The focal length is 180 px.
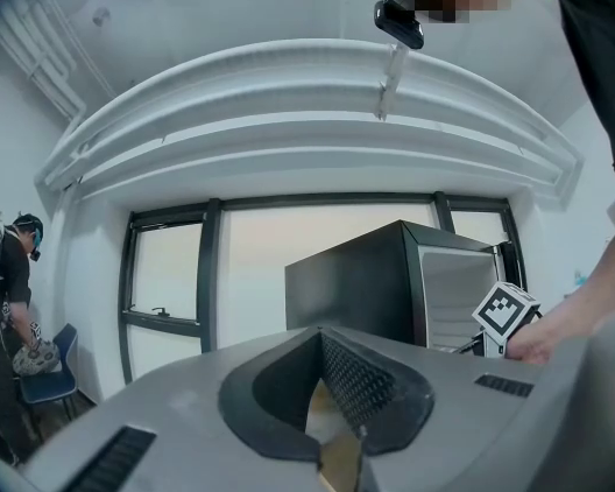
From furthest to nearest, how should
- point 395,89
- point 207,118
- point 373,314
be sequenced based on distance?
point 207,118 → point 395,89 → point 373,314

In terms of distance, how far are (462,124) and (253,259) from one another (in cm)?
157.2

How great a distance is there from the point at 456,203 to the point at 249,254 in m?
1.61

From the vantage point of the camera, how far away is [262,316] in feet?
3.45

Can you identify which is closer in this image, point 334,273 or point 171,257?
point 334,273

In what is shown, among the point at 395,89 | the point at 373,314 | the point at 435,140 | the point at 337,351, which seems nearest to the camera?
the point at 337,351

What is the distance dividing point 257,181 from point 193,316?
1.00m

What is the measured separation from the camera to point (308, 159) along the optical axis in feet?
3.08

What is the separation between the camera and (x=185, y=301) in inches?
42.67

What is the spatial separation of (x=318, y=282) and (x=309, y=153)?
89.8 cm

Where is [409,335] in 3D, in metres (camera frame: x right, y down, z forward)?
(0.083, 0.074, 0.123)

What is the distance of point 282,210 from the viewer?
1214 mm

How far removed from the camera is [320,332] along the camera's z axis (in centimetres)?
10.2

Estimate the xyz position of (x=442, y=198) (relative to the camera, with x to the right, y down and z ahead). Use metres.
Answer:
(1.023, -0.359, 1.113)

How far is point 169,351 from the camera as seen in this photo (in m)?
0.98

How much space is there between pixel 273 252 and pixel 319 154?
2.210ft

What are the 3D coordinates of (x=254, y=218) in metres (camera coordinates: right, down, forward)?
(-0.374, -0.192, 1.208)

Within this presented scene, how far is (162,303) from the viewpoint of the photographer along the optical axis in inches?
42.88

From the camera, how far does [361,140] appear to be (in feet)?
3.10

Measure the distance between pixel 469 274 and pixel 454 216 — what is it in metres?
1.14

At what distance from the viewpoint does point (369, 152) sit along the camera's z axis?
0.94 metres

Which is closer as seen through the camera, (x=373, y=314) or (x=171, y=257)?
(x=373, y=314)

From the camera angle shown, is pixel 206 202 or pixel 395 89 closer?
pixel 395 89
